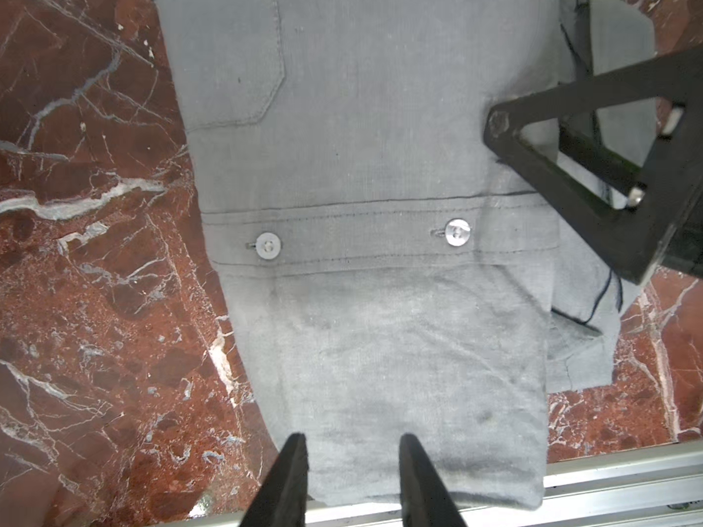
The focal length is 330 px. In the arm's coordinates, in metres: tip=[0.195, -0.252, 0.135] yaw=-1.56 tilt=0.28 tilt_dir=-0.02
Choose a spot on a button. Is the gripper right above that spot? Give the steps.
Button: pixel (268, 243)
Going straight down, the gripper lands at: (349, 335)
Error right in the image ≈ -0.042 m
Error up in the image ≈ 0.046 m
Image right, in the arm's axes = (cos(yaw), sin(yaw)) = (cos(-1.56), sin(-1.56)) = (0.011, -1.000)
Image up, in the arm's axes = (-sin(yaw), cos(yaw)) = (1.000, 0.011)
Move = error right × image right + error up × image up = -0.042 × (0.011, -1.000) + 0.046 × (1.000, 0.011) = (0.046, 0.043) m
Goal = tip + move = (0.195, -0.252) + (0.046, 0.043) = (0.241, -0.209) m
Length of the move = √(0.046² + 0.043²) = 0.063 m
Lined up (within 0.02 m)? 0.063 ≥ 0.02, so no
